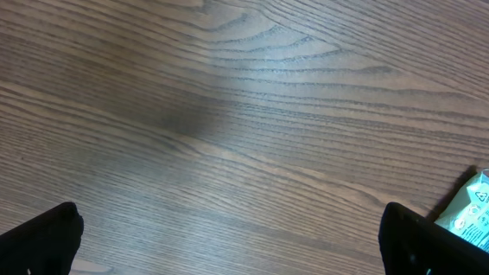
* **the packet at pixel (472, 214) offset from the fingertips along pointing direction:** 14.8cm
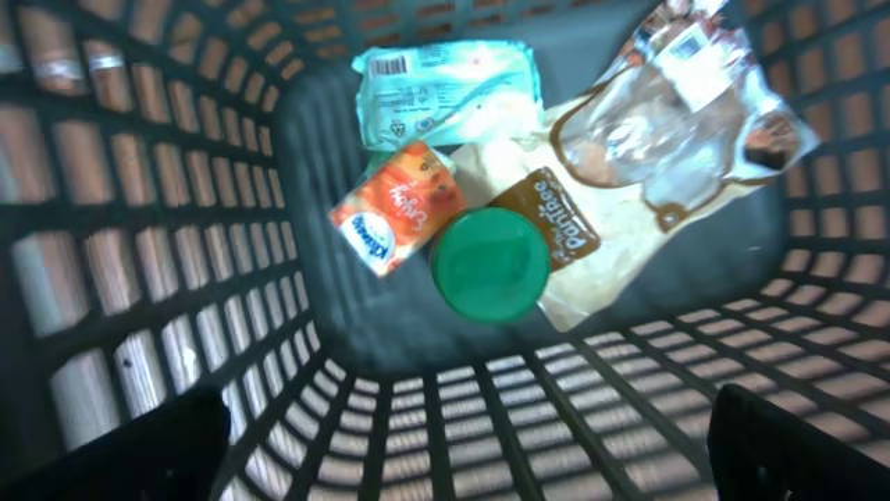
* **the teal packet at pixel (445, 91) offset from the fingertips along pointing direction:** 24.5cm
